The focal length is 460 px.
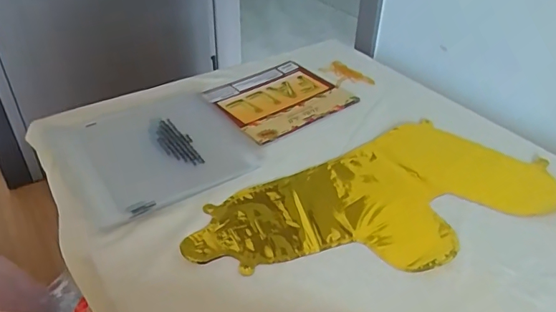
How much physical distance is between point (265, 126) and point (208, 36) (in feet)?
5.470

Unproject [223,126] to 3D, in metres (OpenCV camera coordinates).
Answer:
(-0.077, -0.042, 0.641)

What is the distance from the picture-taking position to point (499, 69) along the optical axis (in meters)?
1.058

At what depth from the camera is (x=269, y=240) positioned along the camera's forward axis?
479 millimetres

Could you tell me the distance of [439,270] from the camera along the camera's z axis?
1.464 feet

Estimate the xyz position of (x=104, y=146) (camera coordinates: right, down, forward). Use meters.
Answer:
(-0.231, -0.013, 0.607)

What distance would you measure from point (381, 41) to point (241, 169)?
63.5 centimetres

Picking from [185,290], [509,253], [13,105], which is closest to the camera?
[185,290]

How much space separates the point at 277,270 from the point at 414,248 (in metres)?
0.139

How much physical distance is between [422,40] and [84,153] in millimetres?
781

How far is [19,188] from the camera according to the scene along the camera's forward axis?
5.638ft

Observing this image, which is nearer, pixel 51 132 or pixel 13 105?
pixel 51 132

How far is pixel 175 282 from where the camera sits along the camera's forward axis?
434 mm

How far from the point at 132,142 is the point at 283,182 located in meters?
0.213

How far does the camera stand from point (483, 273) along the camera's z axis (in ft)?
1.466

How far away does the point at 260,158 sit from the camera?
1.933 ft

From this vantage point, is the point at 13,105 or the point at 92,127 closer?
the point at 92,127

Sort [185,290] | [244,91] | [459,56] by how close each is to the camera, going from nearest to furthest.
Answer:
1. [185,290]
2. [244,91]
3. [459,56]

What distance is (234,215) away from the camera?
1.667 feet

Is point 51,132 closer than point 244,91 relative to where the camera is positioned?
Yes

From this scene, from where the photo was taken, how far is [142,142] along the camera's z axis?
60.5cm

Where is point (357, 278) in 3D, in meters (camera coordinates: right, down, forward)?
(0.076, 0.116, 0.433)

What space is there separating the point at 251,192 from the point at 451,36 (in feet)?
2.395
